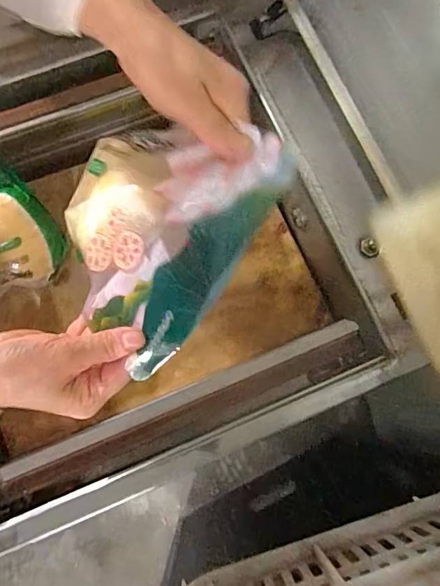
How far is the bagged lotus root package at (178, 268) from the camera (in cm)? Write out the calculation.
Edge pixels: (276, 136), (127, 372)
Real size ≈ 22.2 cm
Apparent size = √((276 − 127)² + (372 − 136)²) = 279 px
Focal length ≈ 450 px
Distance from the camera = focal length × real size ÷ apparent size = 450 × 22.2 ÷ 279 = 35.8 cm
